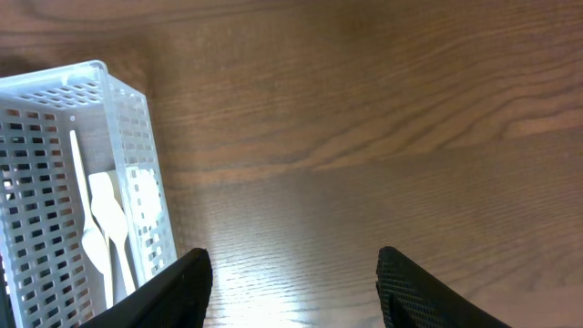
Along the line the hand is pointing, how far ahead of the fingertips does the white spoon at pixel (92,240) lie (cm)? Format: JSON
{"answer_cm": 19}
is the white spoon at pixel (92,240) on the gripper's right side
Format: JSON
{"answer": false}
